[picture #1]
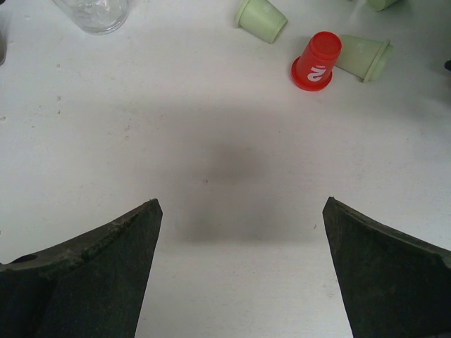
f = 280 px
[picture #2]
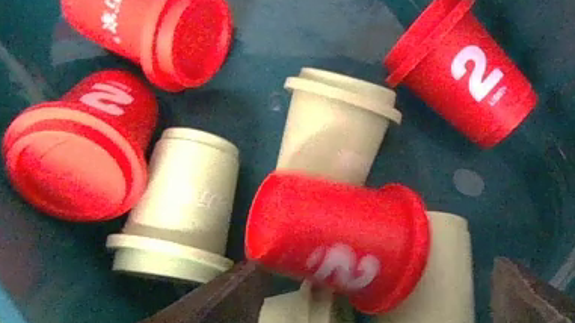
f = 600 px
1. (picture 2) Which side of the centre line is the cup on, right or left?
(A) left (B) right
A
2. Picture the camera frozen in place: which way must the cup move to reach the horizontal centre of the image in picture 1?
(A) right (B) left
B
